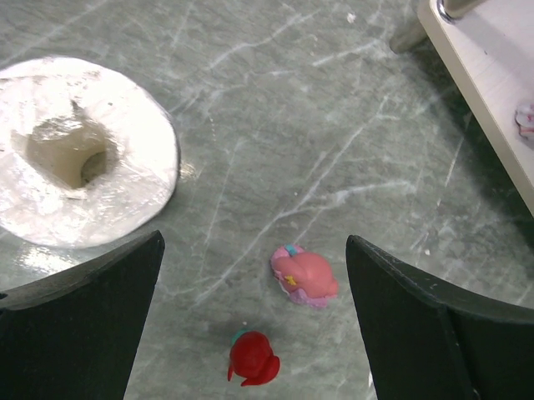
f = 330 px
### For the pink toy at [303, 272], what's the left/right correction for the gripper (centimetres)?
Roughly 3.4cm to the right.

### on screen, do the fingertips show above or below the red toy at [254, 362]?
The fingertips appear above the red toy at [254, 362] in the image.

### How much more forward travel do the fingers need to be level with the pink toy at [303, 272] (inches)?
About 1.4in along the axis.

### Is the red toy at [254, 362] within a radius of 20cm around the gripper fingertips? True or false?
true

